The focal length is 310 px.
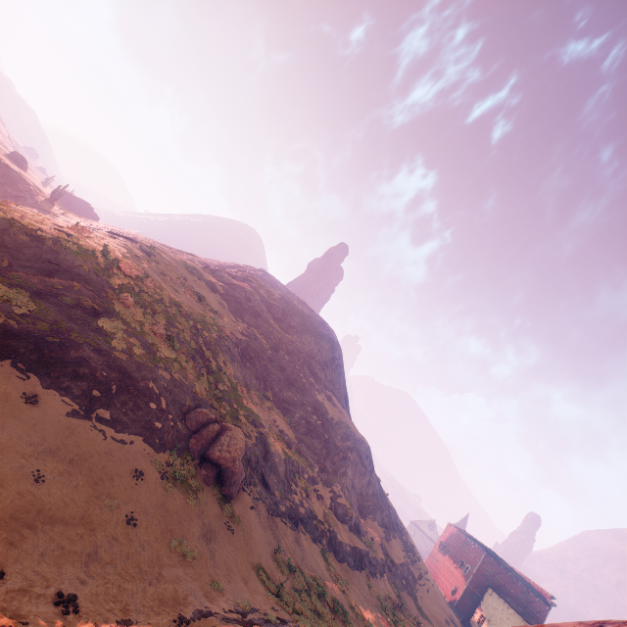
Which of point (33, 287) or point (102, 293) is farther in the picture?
point (102, 293)

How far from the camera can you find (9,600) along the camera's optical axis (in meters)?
6.76

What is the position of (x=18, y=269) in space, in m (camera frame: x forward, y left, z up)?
(16.47, 15.52, 2.29)

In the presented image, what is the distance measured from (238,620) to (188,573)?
2.64 m

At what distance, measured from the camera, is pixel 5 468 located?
9.74 meters

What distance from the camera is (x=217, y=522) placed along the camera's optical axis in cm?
1667

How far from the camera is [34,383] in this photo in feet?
44.8

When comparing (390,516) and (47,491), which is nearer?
(47,491)

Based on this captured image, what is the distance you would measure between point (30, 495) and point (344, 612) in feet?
65.3

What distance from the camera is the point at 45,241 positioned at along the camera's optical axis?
18.6 metres

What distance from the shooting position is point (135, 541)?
11.4 metres

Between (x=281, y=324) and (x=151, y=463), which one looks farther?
(x=281, y=324)

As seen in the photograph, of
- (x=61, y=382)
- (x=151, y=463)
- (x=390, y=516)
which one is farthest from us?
(x=390, y=516)

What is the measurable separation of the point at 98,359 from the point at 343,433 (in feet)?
107

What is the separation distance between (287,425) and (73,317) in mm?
23784

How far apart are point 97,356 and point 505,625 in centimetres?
6301

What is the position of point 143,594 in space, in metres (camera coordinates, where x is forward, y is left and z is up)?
(9.49, 5.15, -8.50)

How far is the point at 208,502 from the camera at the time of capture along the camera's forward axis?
17.2 meters

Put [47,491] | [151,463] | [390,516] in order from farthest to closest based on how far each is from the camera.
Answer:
1. [390,516]
2. [151,463]
3. [47,491]

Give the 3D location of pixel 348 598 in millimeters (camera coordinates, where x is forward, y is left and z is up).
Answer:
(22234, -2467, -20185)

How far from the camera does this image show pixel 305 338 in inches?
2132

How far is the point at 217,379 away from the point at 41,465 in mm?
15394

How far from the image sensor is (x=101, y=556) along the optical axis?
9.73 meters
